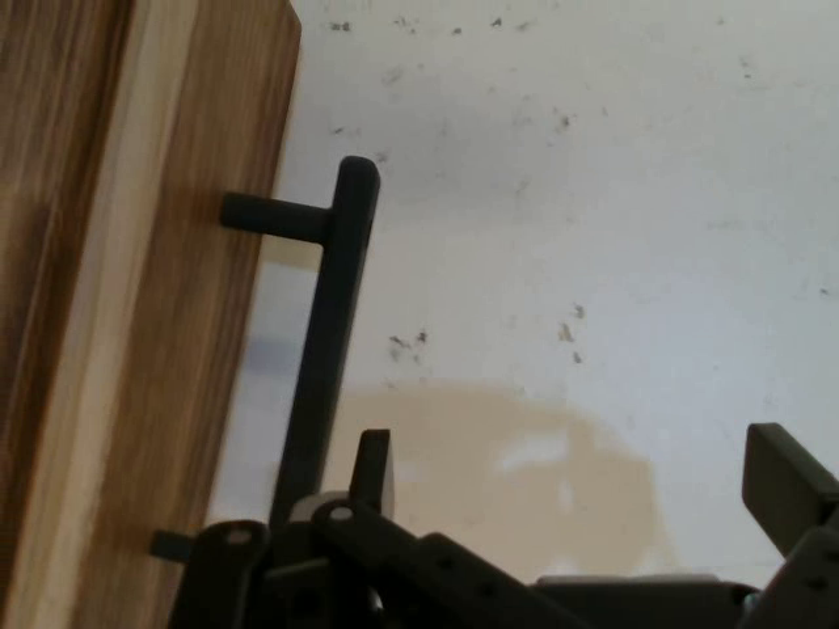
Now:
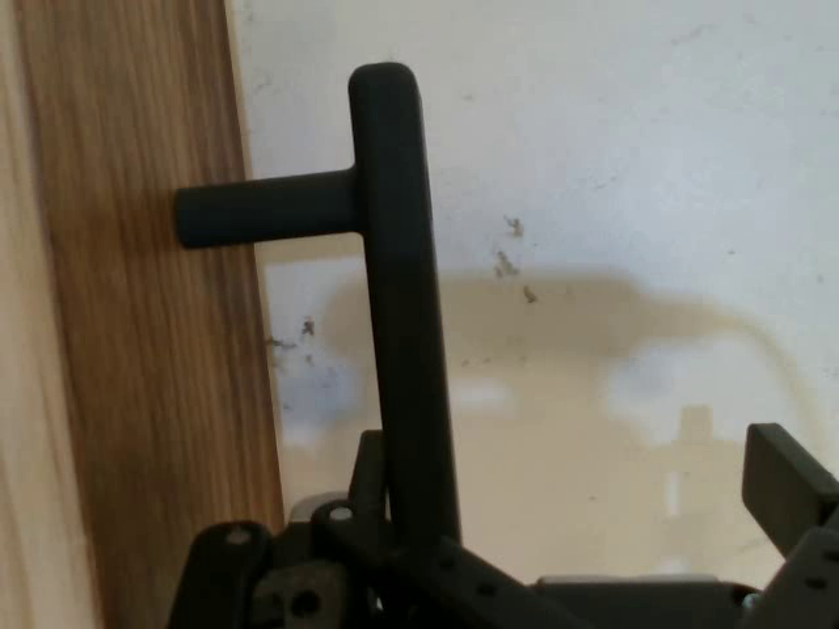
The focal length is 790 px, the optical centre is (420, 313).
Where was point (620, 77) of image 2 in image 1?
[673, 237]
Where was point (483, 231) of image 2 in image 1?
[557, 307]
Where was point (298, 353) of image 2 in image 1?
[410, 351]
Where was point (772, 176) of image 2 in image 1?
[754, 326]
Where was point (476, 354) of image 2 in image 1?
[530, 386]
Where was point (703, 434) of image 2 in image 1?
[667, 483]
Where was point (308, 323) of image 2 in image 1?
[423, 333]
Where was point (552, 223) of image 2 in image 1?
[605, 315]
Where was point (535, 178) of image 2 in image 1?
[601, 283]
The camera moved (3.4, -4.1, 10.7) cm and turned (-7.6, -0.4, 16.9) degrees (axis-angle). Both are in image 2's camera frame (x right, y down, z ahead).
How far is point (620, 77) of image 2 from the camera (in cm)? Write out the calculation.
Same point in image 1: (673, 237)
Lens distortion: small
Without the rotation = (673, 237) rotated by (7.6, 0.4, -16.9) degrees = (637, 56)
Disparity in y = 56 - 77 = -21 px
Pixels from centre = 56 - 313 = -257 px
Depth = (focal length * move down - pixels from centre * move ahead) / disparity = (790 * (-4.1) - (-257) * 10.7) / (-21) = (-3239 - (-2749.9)) / (-21) = -489.1 / (-21) = 23.3 cm
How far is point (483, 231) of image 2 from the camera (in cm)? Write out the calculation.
Same point in image 1: (557, 307)
Lens distortion: small
Without the rotation = (557, 307) rotated by (7.6, 0.4, -16.9) degrees = (541, 162)
Disparity in y = 162 - 231 = -69 px
Pixels from centre = 162 - 313 = -151 px
Depth = (focal length * move down - pixels from centre * move ahead) / disparity = (790 * (-4.1) - (-151) * 10.7) / (-69) = (-3239 - (-1615.7)) / (-69) = -1623.3 / (-69) = 23.5 cm
